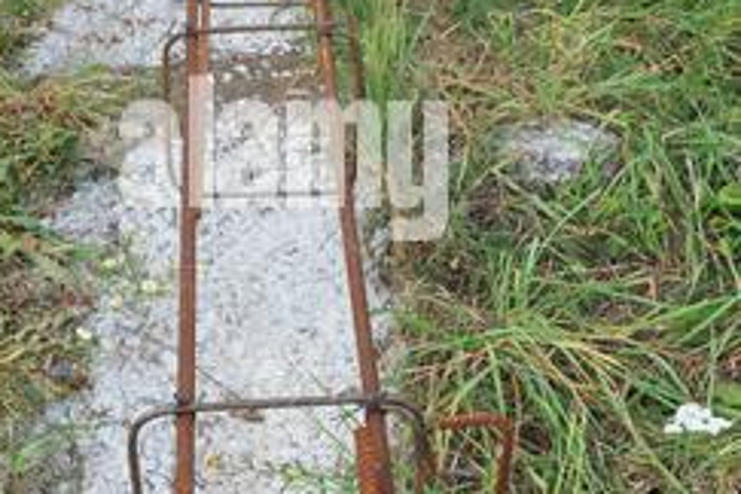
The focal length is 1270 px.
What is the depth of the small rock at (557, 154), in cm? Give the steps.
Edge pixels: (497, 159), (619, 142)
Real size: about 29.3 cm
Size in pixels = sqrt((619 - 497)^2 + (159 - 142)^2) = 123 px
Distance = focal length * real size / size in pixels = 1270 * 29.3 / 123 = 302.5 cm
